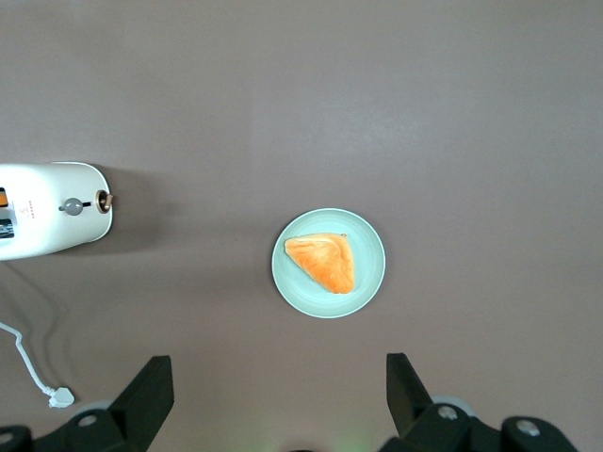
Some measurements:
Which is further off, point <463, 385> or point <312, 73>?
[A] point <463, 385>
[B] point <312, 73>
A
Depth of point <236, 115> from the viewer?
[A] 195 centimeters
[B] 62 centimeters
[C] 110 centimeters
B
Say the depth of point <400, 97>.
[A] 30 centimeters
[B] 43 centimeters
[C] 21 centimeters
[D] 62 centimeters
D
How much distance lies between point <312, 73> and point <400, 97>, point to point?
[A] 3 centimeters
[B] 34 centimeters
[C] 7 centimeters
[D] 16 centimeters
D
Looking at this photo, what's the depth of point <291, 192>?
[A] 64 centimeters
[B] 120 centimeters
A
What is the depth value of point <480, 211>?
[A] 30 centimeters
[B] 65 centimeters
B
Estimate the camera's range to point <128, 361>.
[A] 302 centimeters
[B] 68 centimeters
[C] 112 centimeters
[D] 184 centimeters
B
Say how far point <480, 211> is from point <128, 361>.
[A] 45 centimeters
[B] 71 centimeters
B
